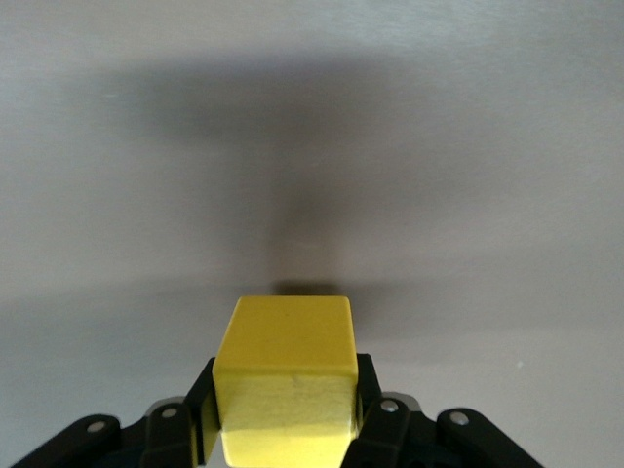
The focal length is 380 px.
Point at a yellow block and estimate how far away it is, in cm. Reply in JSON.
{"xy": [285, 370], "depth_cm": 12.7}
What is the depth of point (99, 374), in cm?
21.8
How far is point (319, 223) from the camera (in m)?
0.171
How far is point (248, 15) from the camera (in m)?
0.138
